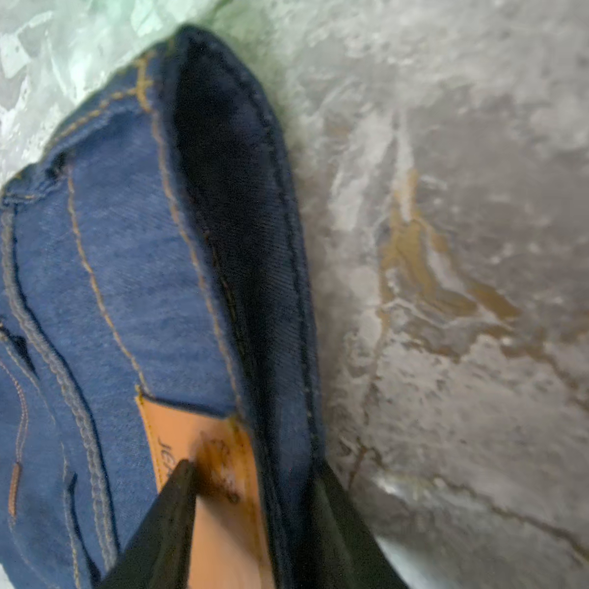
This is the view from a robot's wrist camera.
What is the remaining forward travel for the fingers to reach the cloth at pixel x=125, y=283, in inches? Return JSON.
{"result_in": 0.9}

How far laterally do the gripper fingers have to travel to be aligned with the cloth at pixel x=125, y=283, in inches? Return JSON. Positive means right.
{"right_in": -1.4}

